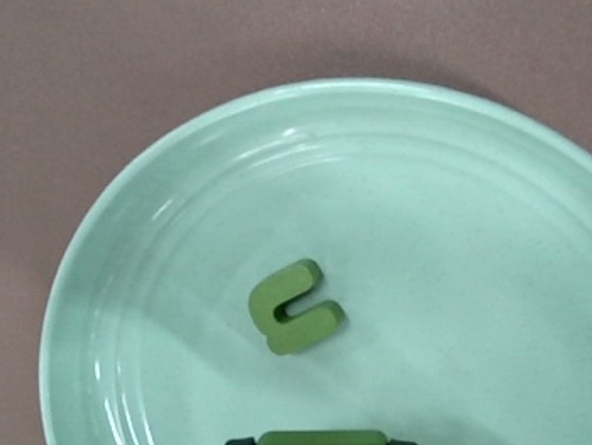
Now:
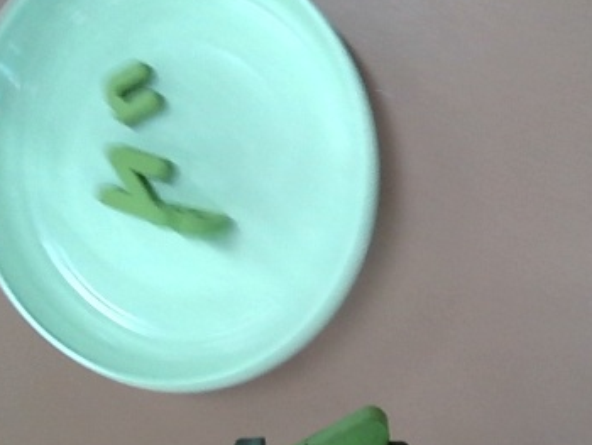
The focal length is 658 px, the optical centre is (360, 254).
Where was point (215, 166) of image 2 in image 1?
[431, 402]
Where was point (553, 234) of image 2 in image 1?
out of view
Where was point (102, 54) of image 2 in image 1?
[235, 249]
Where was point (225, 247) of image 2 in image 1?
out of view
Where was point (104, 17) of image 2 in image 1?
[235, 196]
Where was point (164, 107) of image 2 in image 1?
[343, 321]
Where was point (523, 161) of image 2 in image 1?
out of view
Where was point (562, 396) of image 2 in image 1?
out of view
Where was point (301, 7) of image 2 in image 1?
out of view
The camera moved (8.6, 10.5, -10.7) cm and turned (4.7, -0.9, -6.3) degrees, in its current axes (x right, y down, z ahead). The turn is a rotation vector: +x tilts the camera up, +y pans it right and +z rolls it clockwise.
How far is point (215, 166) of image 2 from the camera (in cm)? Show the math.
In image 1: (431, 402)
Lens distortion: small
Corrected for the turn = (431, 402) rotated by (-4.7, 0.9, 6.3) degrees = (423, 468)
Shift in y = 468 - 166 = 302 px
Pixels from centre = 468 - 254 = 214 px
Depth = (focal length · move down - pixels from centre · move ahead) / shift = (658 · 10.5 - 214 · (-10.7)) / 302 = (6909 - (-2289.8)) / 302 = 9198.8 / 302 = 30.5 cm
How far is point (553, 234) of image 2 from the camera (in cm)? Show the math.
In image 1: out of view, so can't triangulate
Estimated depth ≈ 28.0 cm
